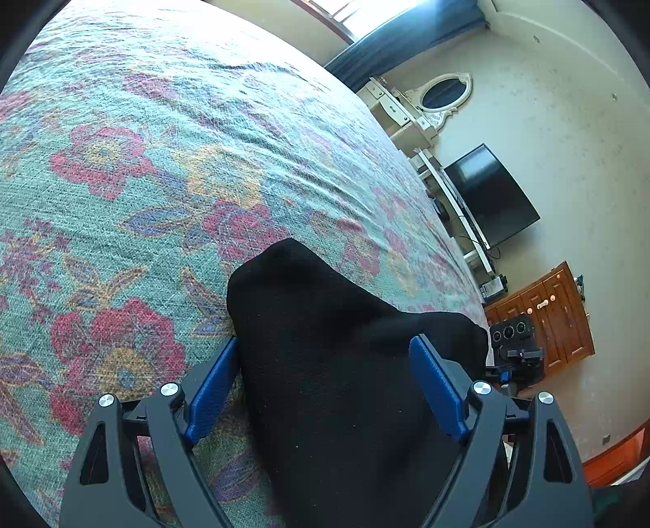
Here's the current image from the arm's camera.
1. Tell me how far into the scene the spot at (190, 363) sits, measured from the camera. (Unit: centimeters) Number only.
9.7
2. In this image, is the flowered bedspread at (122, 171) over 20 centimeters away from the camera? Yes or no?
No
